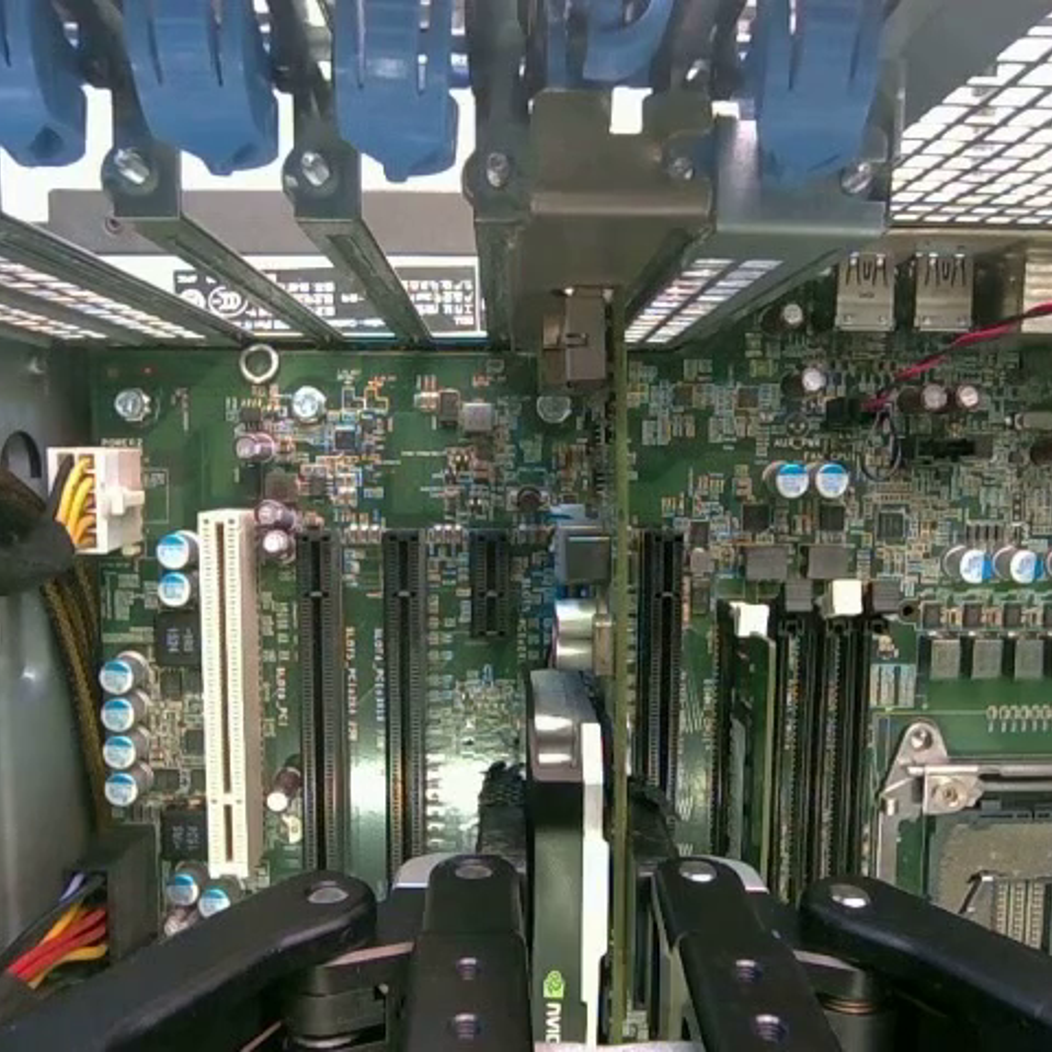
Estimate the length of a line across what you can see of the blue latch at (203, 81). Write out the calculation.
True size ~ 1.3 cm
Opposite edges: (139, 96), (268, 67)
Apparent size = sqrt((268 - 139)**2 + (96 - 67)**2) = 132 px
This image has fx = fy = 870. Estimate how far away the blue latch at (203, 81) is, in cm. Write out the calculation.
Distance from the camera = focal length * true size / apparent size = 870 * 1.3 / 132 = 8.6 cm
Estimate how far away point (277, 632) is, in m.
0.210
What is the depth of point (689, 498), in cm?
20.9
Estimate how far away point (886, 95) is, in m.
0.097
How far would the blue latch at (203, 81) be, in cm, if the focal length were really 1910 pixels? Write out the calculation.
Distance from the camera = focal length * true size / apparent size = 1910 * 1.3 / 132 = 18.8 cm
